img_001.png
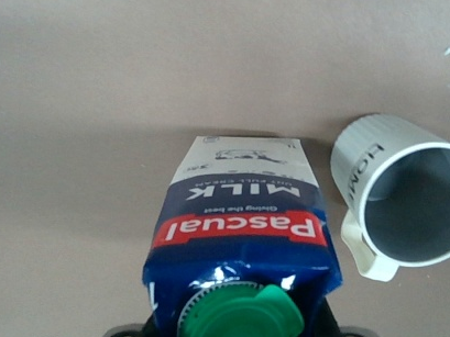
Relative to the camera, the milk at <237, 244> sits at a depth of 132 mm.
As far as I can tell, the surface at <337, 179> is 301 mm from the camera.
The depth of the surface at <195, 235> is 139 mm.
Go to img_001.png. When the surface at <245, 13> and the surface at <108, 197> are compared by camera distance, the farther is the surface at <108, 197>.
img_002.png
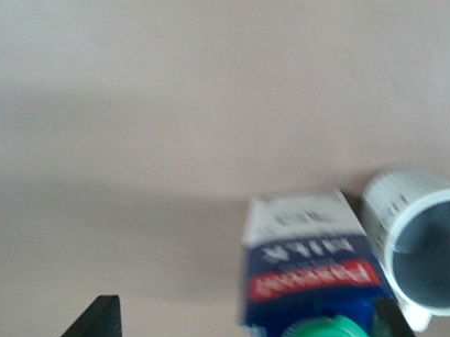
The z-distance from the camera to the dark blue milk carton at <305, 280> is 217 mm.
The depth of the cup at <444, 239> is 318 mm.
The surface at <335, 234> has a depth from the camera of 261 mm.
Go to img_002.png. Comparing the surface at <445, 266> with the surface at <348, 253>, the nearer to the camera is the surface at <348, 253>.
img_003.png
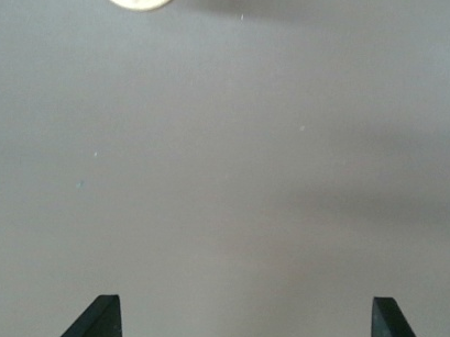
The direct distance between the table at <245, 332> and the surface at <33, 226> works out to 354 mm.
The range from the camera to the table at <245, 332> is 662 mm.
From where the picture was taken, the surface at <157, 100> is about 588 mm away.
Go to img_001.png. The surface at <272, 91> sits 316 mm from the camera.
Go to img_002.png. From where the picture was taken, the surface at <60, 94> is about 358 mm away.
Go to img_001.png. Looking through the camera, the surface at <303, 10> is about 297 mm away.
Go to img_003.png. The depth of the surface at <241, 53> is 558 mm.
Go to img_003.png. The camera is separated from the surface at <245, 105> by 575 mm.
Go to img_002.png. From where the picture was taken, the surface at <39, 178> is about 374 mm away.
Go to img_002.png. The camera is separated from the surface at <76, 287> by 391 mm.
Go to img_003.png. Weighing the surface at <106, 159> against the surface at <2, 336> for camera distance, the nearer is the surface at <106, 159>.
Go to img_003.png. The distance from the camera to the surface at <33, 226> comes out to 658 mm.
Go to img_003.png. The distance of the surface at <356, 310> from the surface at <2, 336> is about 554 mm.
